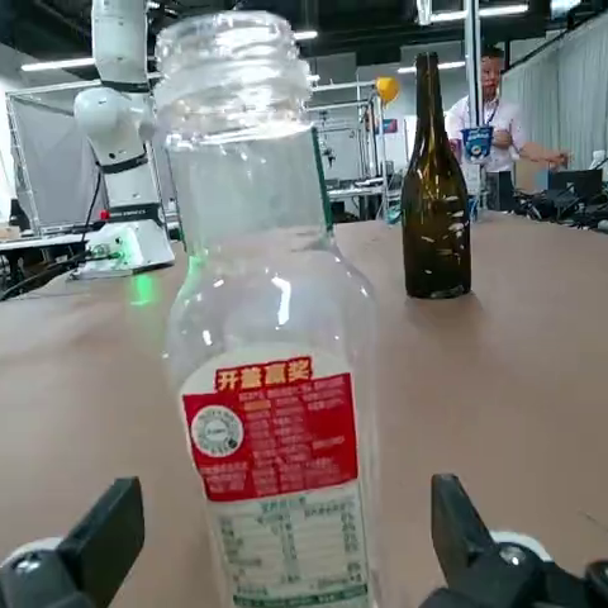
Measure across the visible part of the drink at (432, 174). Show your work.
Real span ≈ 29.1 cm
Endpoints: (428, 53), (438, 297)
Span in pixels = √((438 - 428)² + (297 - 53)²) = 244 px
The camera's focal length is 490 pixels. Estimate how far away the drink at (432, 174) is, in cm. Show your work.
Distance = focal length × real span / span in pixels = 490 × 29.1 / 244 = 58.4 cm
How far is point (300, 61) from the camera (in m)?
0.125
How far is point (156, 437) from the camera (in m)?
0.339
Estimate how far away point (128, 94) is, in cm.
102.1
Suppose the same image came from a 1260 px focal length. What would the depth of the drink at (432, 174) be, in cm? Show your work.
Distance = focal length × real span / span in pixels = 1260 × 29.1 / 244 = 150.3 cm
